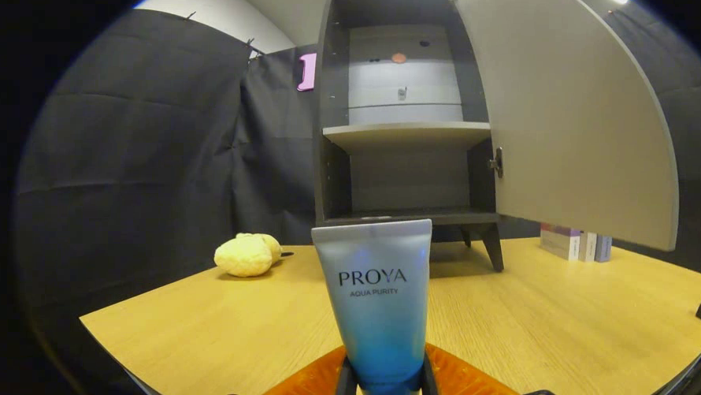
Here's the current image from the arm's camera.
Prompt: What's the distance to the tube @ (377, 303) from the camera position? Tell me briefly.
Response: Depth: 3.5 inches.

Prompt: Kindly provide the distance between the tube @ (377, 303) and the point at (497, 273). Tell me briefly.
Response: Somewhere around 18.0 inches.

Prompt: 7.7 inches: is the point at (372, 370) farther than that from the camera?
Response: No

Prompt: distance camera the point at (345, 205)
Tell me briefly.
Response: 26.3 inches.

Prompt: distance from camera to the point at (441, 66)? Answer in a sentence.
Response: Its depth is about 27.9 inches.

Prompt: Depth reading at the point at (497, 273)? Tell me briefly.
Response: About 17.0 inches from the camera.

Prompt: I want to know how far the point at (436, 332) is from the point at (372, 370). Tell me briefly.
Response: Roughly 7.5 inches.

